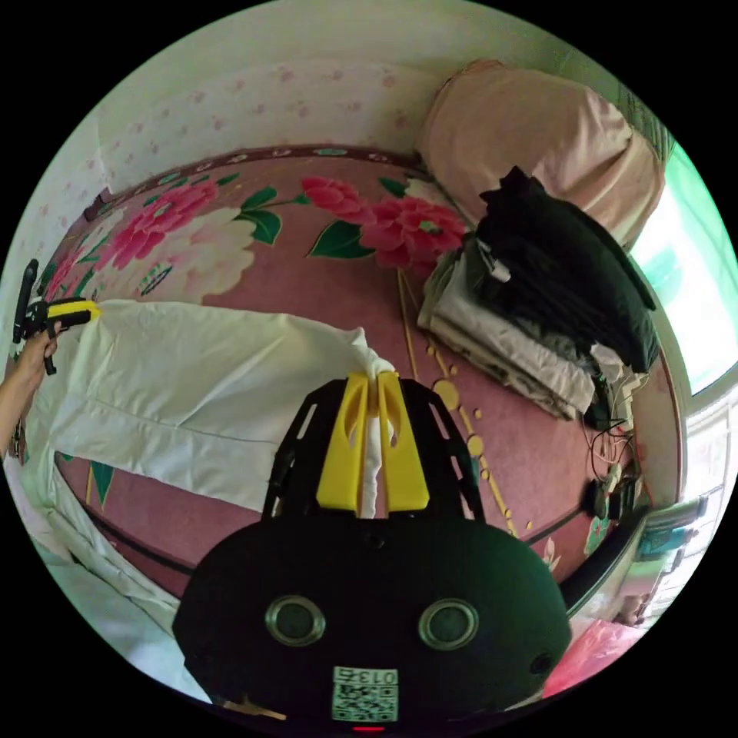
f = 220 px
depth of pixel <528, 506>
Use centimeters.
31.8cm

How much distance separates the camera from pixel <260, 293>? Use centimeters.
39.2cm

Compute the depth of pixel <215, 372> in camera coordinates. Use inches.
11.9in

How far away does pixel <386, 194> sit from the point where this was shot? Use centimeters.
65.8cm

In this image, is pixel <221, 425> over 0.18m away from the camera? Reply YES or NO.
YES

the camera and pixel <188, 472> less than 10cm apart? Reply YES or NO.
NO

